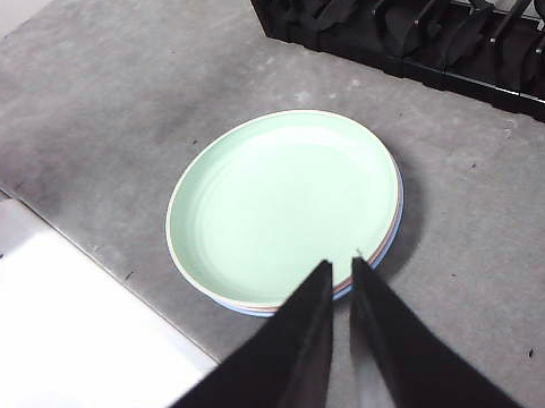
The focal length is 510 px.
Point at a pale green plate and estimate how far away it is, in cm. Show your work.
Location: (297, 188)
Edges: (169, 244), (396, 169)
Span in pixels = sqrt((396 - 169)**2 + (244 - 169)**2) = 239 px
True span ~ 20.1 cm
Distance from the camera = focal length * true span / span in pixels = 510 * 20.1 / 239 = 42.9 cm
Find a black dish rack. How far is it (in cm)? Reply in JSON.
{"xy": [543, 67], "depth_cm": 43.3}
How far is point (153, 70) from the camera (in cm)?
66.4
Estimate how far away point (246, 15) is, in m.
0.692
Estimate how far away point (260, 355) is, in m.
0.080
